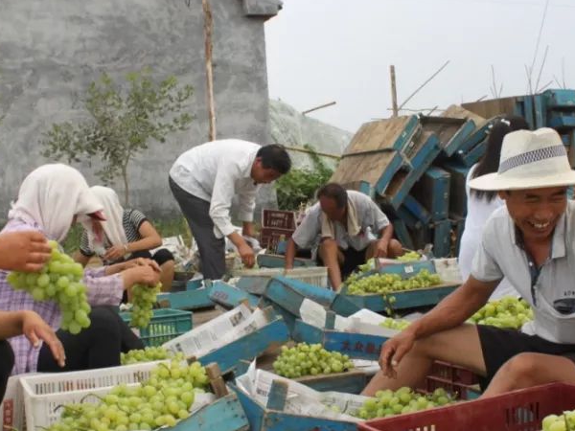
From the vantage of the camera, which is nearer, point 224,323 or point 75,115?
point 224,323

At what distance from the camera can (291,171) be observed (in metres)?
16.9

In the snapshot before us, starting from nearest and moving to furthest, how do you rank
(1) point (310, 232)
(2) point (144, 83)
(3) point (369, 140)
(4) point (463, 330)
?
(4) point (463, 330)
(1) point (310, 232)
(3) point (369, 140)
(2) point (144, 83)

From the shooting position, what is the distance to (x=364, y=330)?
15.4 ft

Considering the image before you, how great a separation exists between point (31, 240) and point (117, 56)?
1260 cm

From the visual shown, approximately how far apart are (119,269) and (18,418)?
1.70 m

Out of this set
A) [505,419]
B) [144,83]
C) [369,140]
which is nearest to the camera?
[505,419]

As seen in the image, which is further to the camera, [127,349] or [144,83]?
[144,83]

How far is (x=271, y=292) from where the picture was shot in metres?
5.24

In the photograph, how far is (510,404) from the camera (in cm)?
272

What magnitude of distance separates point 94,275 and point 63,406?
1166mm

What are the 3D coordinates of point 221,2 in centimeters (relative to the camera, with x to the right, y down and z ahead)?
(-118, -382, 1498)

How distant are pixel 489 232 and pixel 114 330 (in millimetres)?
1787

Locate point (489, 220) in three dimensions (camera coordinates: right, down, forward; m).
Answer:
(0.81, 0.02, 3.31)

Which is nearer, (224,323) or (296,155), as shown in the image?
(224,323)

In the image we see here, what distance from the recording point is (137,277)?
4.29 meters

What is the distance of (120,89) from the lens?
14.5m

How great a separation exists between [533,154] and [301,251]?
5797 mm

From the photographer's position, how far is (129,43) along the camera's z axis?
1471 cm

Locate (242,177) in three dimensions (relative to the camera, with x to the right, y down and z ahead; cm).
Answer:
(-40, -34, 737)

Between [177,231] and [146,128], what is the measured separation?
1.90 m

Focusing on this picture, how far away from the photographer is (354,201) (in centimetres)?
788

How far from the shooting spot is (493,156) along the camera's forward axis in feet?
15.1
